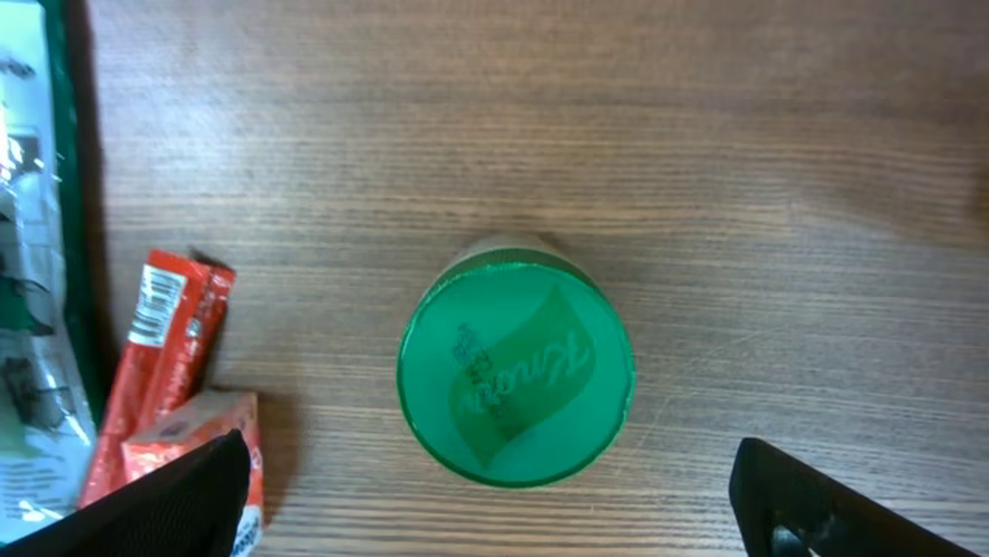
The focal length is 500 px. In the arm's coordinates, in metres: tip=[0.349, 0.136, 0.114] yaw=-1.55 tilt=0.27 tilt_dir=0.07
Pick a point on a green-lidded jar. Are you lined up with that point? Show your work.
Green-lidded jar: pixel (516, 364)
Spot straight below the gripper: (491, 387)
Gap right in the picture ≈ 0.006 m
Gap up in the picture ≈ 0.007 m
Picture right, in the arm's axes = (cos(yaw), sin(yaw)) = (cos(-1.55), sin(-1.55)) = (0.021, -1.000)
Picture up, in the arm's axes = (-sin(yaw), cos(yaw)) = (1.000, 0.021)
Move = gap right * picture right + gap up * picture up = 0.006 * (0.021, -1.000) + 0.007 * (1.000, 0.021) = (0.007, -0.006) m
New position = tip + move = (0.349, 0.136) + (0.007, -0.006) = (0.356, 0.130) m
Distance to move = sqrt(0.007^2 + (-0.006)^2) = 0.009 m
Lined up (within 0.02 m)? 0.009 < 0.02, so yes
